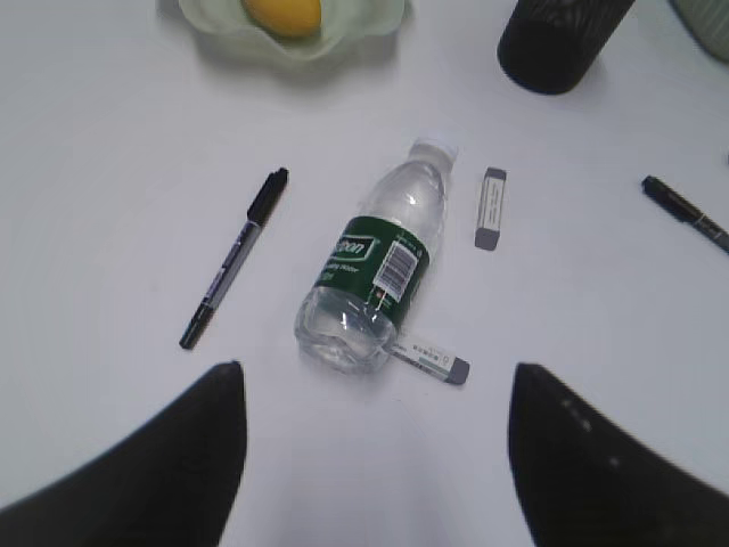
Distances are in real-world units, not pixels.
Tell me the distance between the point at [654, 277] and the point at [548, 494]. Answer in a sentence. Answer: The point at [654, 277] and the point at [548, 494] sit about 36.1 cm from each other.
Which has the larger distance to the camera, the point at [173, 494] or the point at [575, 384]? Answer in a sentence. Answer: Between the point at [173, 494] and the point at [575, 384], the more distant from the lens is the point at [575, 384].
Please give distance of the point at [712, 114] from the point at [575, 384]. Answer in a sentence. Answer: The point at [575, 384] lies at a distance from the point at [712, 114] of about 29.3 cm.
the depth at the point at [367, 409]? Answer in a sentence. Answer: The distance between the lens and the point at [367, 409] is 33.9 cm.
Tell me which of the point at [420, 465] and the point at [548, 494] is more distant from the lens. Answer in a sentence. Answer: Looking at the point at [420, 465] and the point at [548, 494], the one further back is the point at [420, 465].
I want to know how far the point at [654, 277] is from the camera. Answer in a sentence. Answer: Relative to the camera, the point at [654, 277] sits at a depth of 41.1 cm.
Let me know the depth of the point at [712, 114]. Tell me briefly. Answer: The scene depth at the point at [712, 114] is 49.2 cm.
